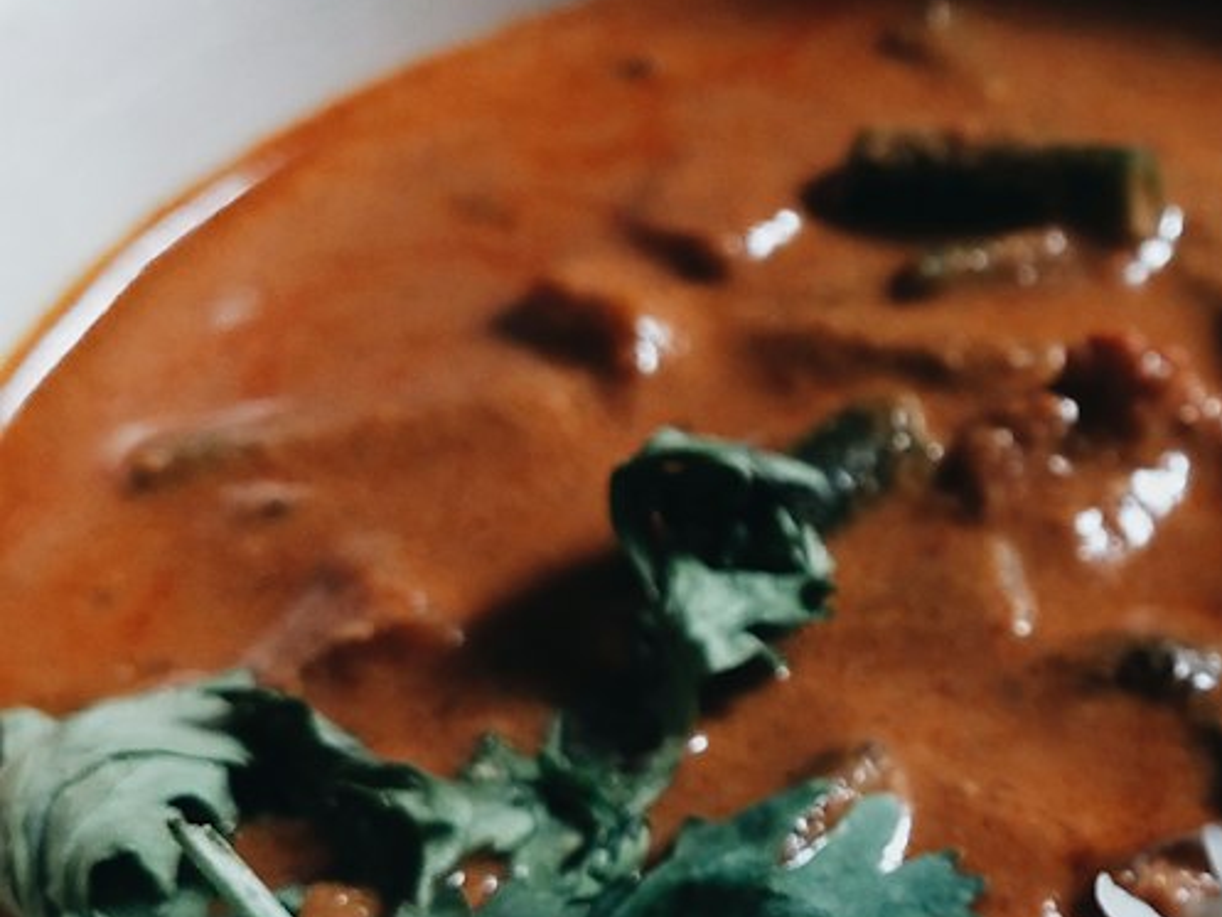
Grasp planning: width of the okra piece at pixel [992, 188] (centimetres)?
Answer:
Roughly 0.8 centimetres.
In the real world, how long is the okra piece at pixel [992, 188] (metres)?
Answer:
Somewhere around 0.029 metres.
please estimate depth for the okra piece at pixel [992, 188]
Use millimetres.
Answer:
406 millimetres from the camera.
